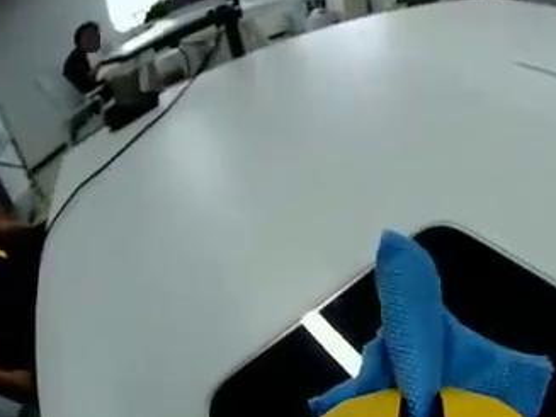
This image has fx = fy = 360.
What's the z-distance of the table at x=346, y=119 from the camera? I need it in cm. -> 32.1cm
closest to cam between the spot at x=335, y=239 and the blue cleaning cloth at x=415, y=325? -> the blue cleaning cloth at x=415, y=325
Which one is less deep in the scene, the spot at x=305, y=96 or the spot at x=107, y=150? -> the spot at x=305, y=96
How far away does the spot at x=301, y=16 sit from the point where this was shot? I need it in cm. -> 464.7cm
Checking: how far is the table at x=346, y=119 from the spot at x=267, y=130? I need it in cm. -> 7.8cm
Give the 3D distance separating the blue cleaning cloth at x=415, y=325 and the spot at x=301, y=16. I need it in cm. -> 531.2cm
